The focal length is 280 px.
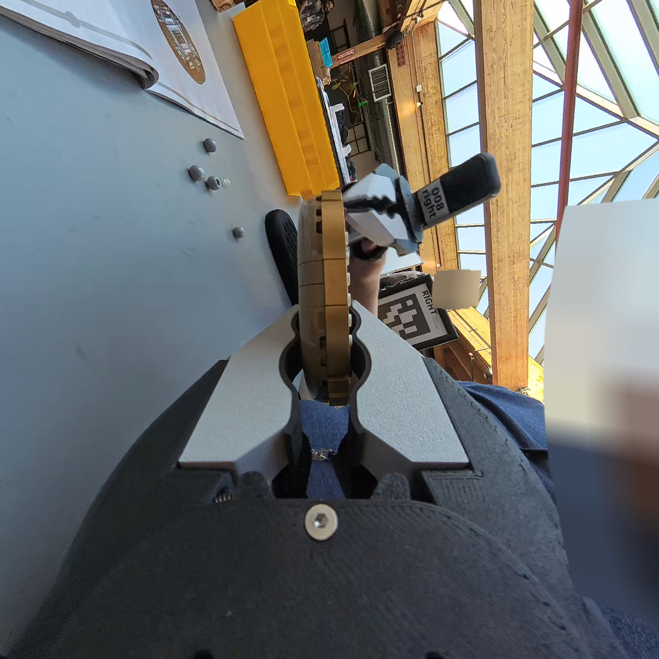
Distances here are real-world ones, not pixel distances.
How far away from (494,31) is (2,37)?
510.1cm

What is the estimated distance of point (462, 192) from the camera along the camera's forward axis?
0.941 feet

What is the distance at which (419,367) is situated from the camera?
0.091 metres

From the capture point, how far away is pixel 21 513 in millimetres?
72

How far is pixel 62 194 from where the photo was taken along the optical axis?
0.338ft

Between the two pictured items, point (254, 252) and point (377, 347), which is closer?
point (377, 347)

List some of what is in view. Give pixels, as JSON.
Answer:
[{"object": "small clear stud", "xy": [225, 182]}]

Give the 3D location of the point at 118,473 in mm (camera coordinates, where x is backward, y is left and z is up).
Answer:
(-62, 47, -32)

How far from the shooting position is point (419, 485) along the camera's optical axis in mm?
62

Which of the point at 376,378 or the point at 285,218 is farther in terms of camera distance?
the point at 285,218

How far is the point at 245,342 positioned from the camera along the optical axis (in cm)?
21.9

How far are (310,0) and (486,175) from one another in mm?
3537

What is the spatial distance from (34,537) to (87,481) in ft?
0.055

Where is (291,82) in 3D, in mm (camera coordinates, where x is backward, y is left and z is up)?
(-462, 63, 413)

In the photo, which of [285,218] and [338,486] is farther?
[285,218]

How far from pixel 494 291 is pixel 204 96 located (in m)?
5.335

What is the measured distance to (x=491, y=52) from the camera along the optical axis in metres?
3.351

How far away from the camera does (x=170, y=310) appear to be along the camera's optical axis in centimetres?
14.4
